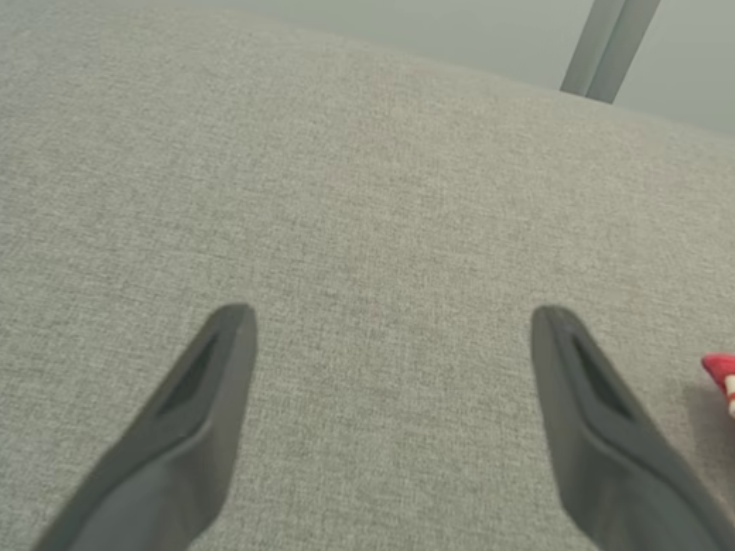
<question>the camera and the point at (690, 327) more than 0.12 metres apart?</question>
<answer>yep</answer>
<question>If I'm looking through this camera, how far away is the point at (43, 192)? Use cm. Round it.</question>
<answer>25 centimetres</answer>
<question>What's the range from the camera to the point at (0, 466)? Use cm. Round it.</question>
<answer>17 centimetres</answer>
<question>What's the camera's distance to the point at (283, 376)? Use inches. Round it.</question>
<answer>8 inches</answer>
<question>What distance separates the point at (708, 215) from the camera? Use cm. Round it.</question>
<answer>34 centimetres</answer>
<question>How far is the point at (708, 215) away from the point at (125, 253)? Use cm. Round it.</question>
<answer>27 centimetres</answer>
